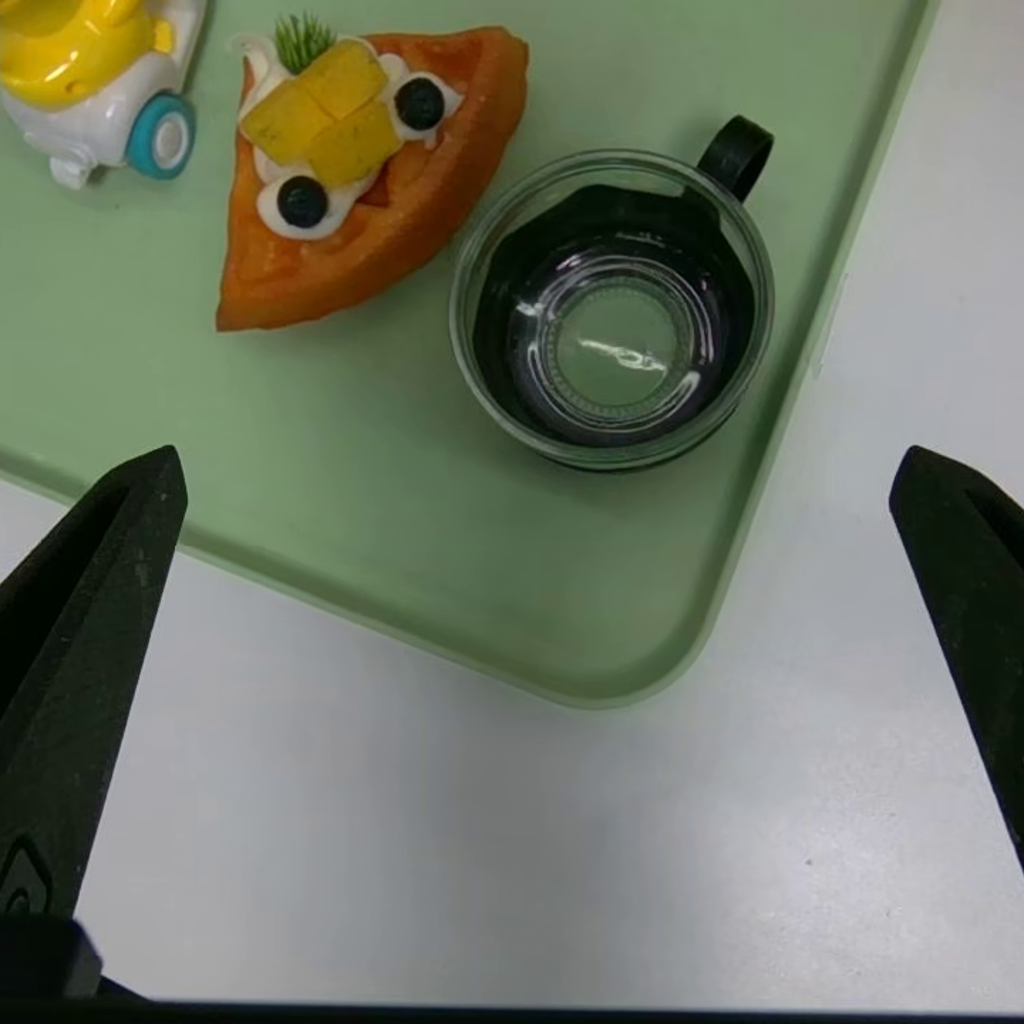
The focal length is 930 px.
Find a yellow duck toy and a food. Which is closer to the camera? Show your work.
Yellow duck toy: at (90, 54), depth ≈ 25.9 cm
Food: at (381, 115), depth ≈ 23.3 cm
Compare the depths: 23.3 < 25.9
Answer: food
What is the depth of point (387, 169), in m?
0.247
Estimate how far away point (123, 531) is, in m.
0.099
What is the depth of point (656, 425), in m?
0.253
